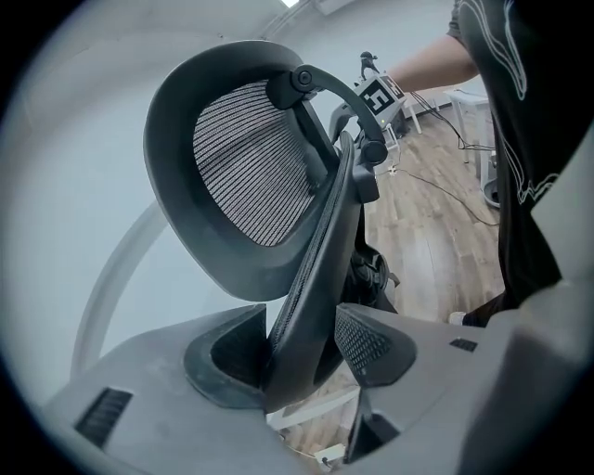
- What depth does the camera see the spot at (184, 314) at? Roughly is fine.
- 29 in
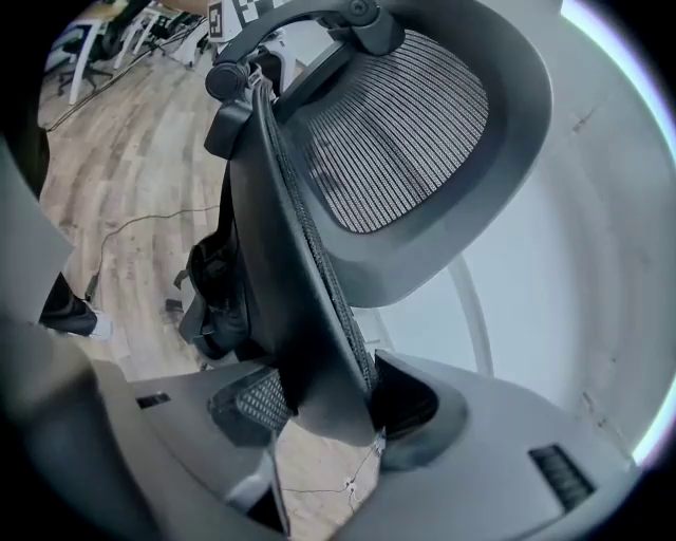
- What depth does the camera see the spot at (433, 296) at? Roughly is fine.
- 55 in
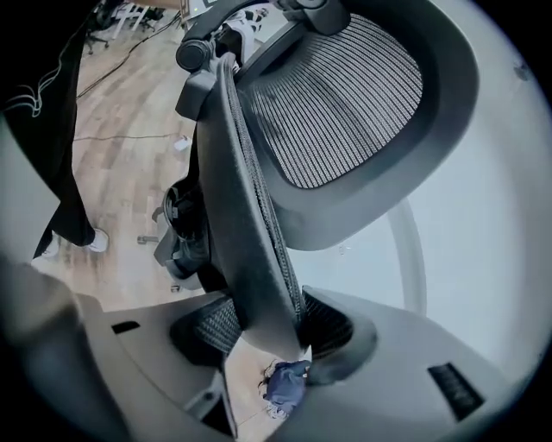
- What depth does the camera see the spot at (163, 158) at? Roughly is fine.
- 33 in
